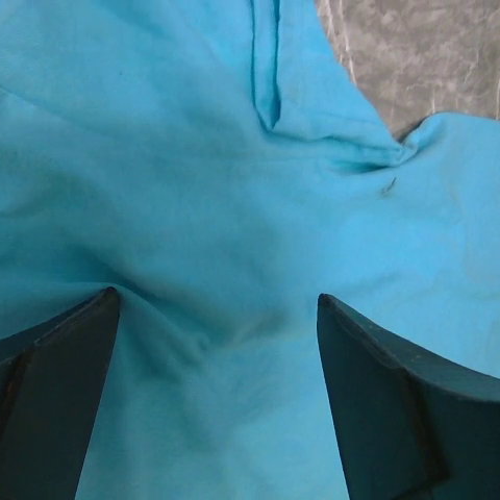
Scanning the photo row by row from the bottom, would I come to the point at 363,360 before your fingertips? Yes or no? yes
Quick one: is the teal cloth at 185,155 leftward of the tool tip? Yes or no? yes
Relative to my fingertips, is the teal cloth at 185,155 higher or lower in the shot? higher
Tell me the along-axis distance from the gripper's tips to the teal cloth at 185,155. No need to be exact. 2 inches
